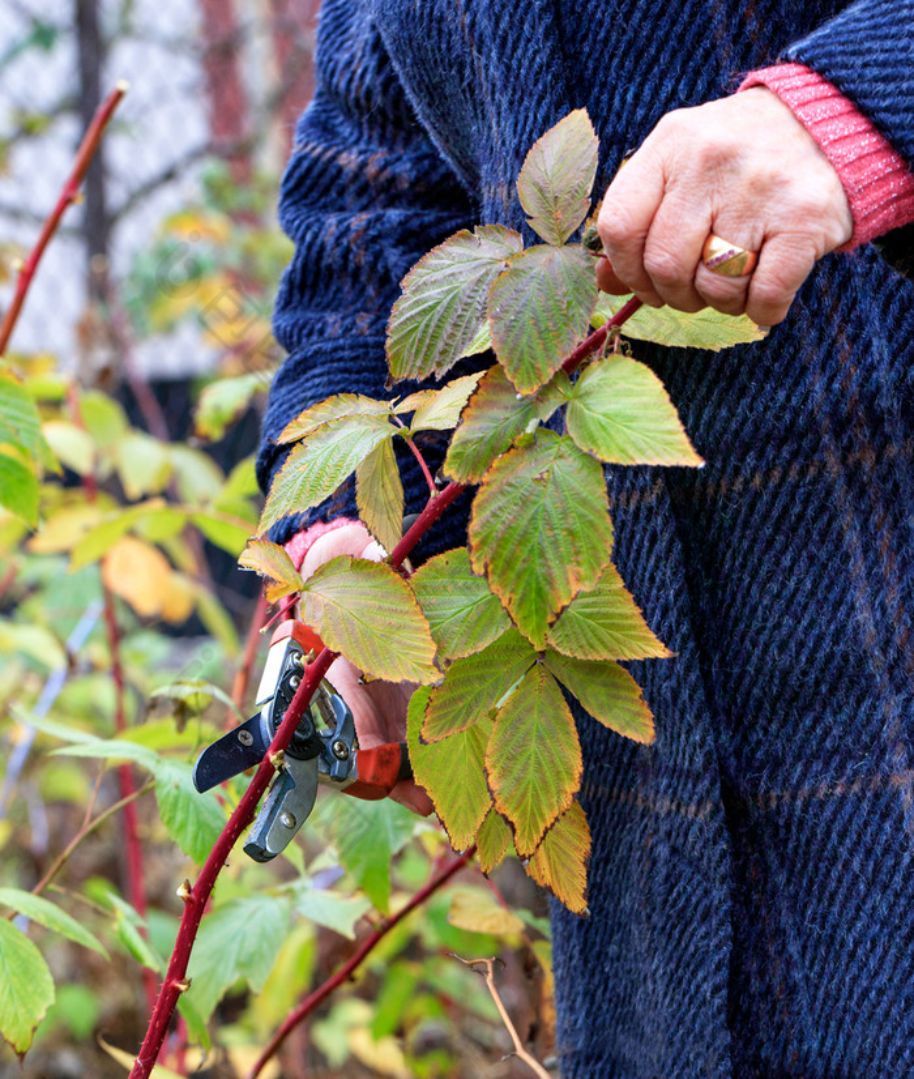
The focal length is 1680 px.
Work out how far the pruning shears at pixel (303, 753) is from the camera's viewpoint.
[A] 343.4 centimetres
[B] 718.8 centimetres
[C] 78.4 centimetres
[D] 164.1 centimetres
C
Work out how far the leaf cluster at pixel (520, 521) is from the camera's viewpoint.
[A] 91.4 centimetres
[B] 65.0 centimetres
B
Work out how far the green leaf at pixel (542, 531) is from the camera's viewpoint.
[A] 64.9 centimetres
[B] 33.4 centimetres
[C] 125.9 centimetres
A
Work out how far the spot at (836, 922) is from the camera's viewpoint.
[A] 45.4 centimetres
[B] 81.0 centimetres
B
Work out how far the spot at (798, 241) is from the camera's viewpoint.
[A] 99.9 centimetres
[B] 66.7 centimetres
B
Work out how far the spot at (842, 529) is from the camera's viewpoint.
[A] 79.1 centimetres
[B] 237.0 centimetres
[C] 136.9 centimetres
A
